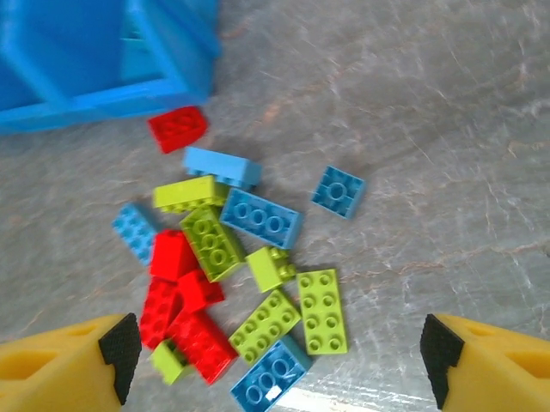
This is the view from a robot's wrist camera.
Query: Which way does the loose legos at pixel (214,243) slide in the picture if it's pulled toward the lime brick at pixel (321,311), right or left?
A: left
B: right
Result: B
Query: For someone facing the camera, would it be right to tell them the lime brick at pixel (321,311) is on their right compared to the loose legos at pixel (214,243)?
A: yes
B: no
Result: B
